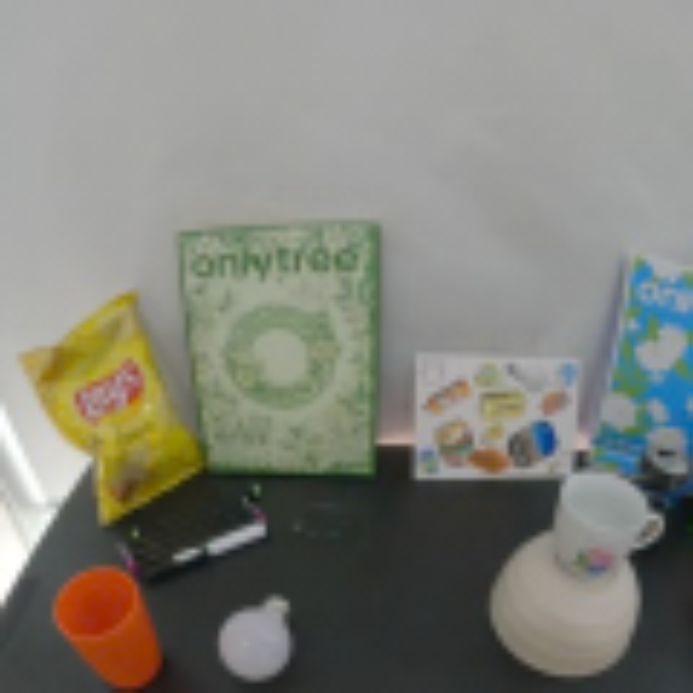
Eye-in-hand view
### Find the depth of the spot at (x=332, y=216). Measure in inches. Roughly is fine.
20

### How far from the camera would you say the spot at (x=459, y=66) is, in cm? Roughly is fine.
44

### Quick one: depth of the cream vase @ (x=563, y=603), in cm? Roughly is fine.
33

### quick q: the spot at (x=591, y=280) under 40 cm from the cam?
Nope.

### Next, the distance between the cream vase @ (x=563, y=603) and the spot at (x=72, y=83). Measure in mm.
702

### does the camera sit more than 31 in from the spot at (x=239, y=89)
Nope.

